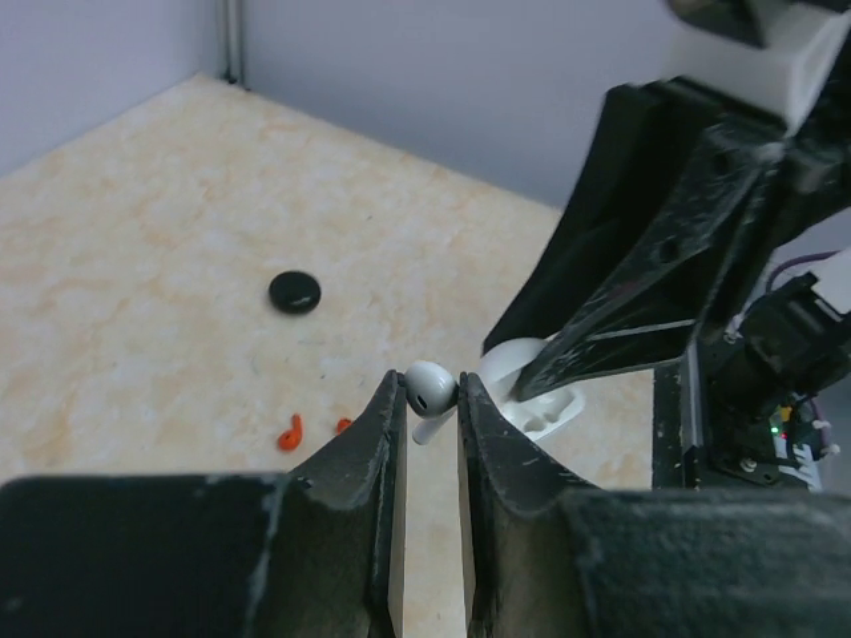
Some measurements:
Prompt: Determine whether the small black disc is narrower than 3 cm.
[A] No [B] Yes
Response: [A]

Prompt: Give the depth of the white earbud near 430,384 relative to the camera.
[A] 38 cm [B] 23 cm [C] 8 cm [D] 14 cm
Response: [D]

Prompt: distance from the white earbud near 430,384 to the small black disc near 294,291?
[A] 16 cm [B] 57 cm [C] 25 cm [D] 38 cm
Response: [D]

